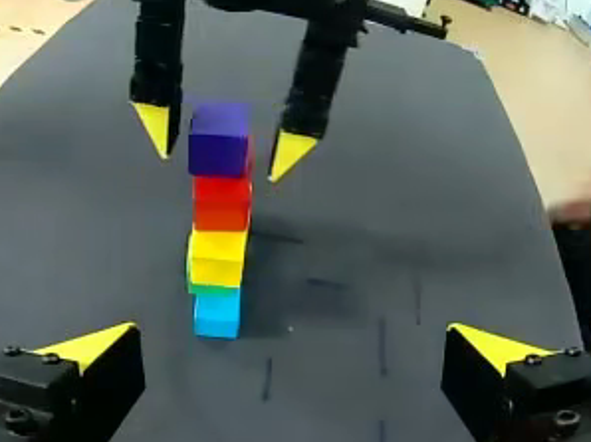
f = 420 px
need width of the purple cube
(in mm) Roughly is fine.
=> ~30mm.
